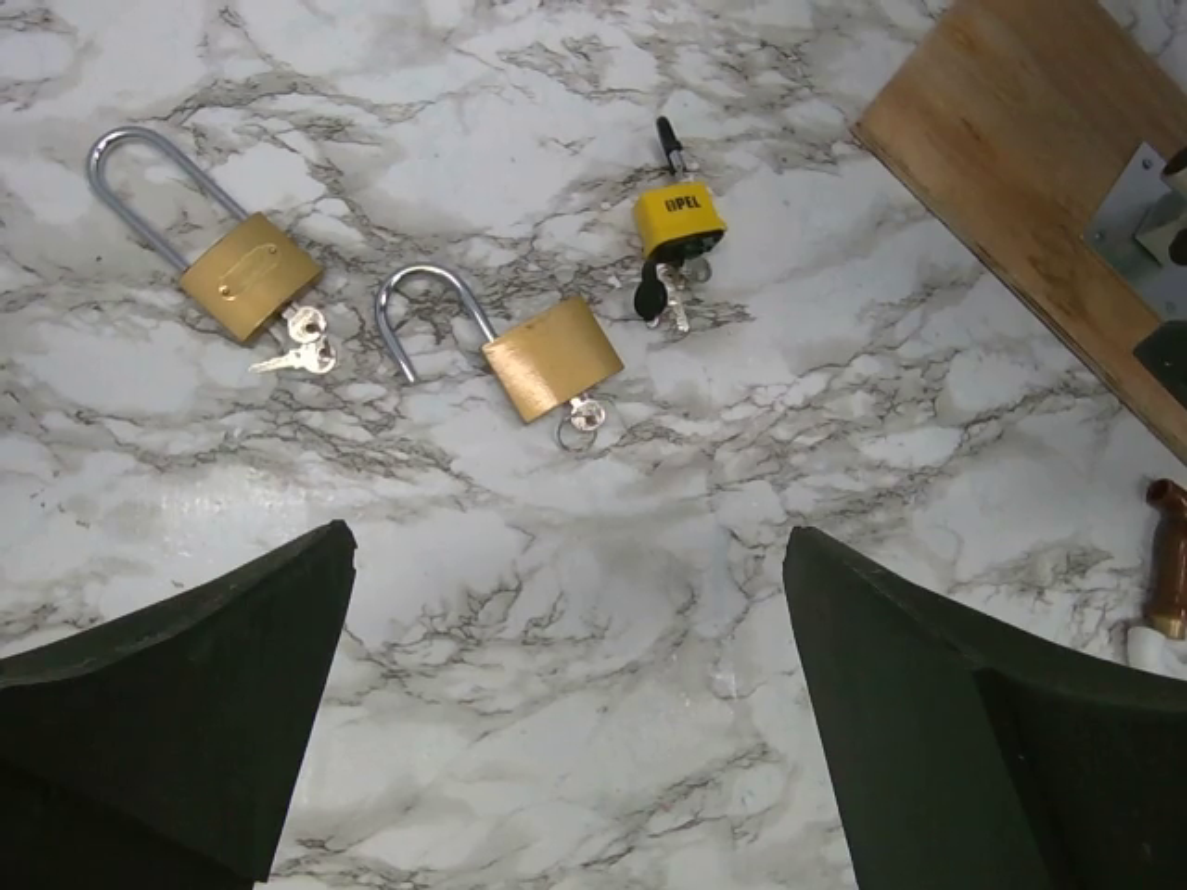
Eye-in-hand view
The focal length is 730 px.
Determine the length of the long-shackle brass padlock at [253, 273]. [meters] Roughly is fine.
around 0.13 meters
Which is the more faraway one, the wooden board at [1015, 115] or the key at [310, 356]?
the wooden board
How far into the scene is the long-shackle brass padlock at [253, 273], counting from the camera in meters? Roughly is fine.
around 0.37 meters
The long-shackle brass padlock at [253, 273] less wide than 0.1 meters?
yes
